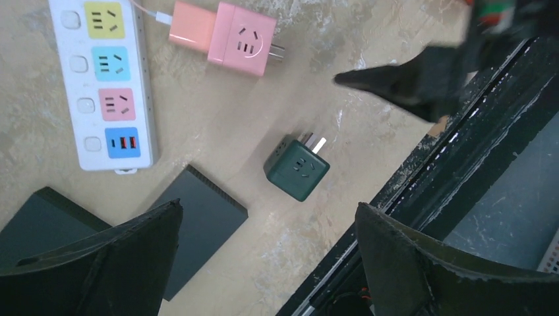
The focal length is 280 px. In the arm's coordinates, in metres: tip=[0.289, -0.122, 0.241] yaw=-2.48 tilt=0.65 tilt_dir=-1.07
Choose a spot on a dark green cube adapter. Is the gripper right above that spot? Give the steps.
Dark green cube adapter: pixel (296, 169)
Spot straight below the gripper: (253, 143)
Offset right in the picture ≈ 0.046 m
Offset up in the picture ≈ -0.022 m
Picture right, in the arm's axes = (cos(yaw), sin(yaw)) = (cos(-2.48), sin(-2.48)) = (-0.789, -0.614)
Picture up, in the arm's axes = (-sin(yaw), cos(yaw)) = (0.614, -0.789)
Move = offset right × picture right + offset up × picture up = 0.046 × (-0.789, -0.614) + (-0.022) × (0.614, -0.789) = (-0.050, -0.011) m
New position = tip + move = (0.289, -0.122) + (-0.050, -0.011) = (0.239, -0.133) m
Distance to move = √((-0.050)² + (-0.011)²) = 0.051 m
Lined up (within 0.02 m)? 0.051 ≥ 0.02, so no
